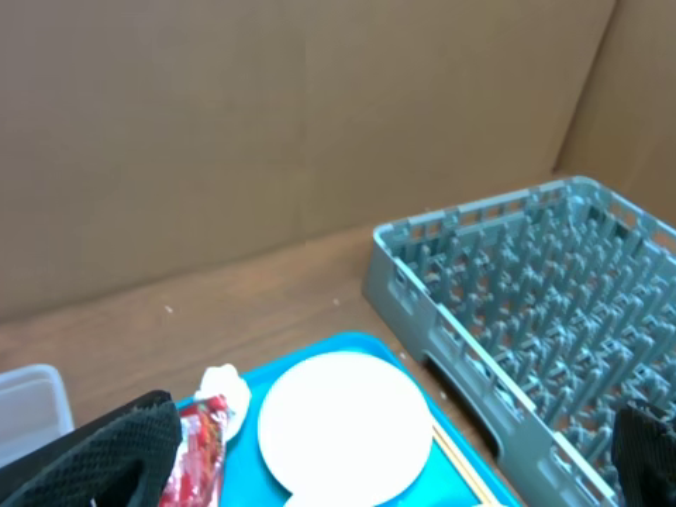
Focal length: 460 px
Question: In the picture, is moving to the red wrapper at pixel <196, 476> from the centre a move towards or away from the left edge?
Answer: Towards.

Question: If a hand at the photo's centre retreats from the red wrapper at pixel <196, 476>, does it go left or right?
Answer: Right.

